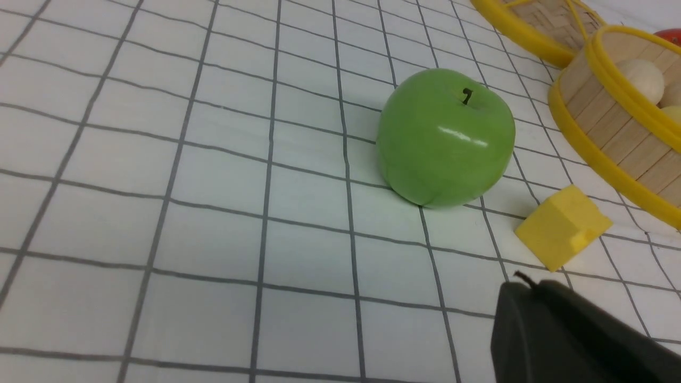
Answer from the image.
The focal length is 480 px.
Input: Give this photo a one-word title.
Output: Tabletop
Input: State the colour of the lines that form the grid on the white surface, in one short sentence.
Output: The grid lines are dark grey.
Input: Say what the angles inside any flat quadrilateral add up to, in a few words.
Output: 360 degrees in total
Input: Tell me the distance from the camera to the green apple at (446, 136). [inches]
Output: 9.5 inches
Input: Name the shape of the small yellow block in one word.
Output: Cube
